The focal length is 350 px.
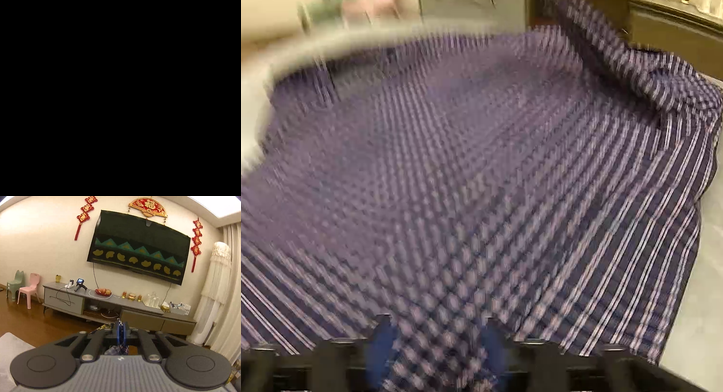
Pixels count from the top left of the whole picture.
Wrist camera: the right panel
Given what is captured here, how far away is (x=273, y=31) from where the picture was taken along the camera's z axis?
259.4 cm

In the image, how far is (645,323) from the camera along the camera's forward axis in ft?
0.656

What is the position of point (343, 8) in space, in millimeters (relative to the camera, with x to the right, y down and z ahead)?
(-798, -1179, 1905)

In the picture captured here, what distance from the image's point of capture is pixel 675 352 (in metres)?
0.195

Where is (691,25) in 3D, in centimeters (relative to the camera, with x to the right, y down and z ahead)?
(87.1, -71.6, 119.0)

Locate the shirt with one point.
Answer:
[443, 167]

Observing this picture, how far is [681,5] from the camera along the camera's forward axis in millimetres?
1273

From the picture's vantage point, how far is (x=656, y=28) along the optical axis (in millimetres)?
1261

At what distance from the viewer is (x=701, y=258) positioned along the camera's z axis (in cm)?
25.1

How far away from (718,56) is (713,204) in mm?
1307

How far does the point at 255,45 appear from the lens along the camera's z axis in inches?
104.71

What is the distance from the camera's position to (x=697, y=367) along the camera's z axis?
0.185m
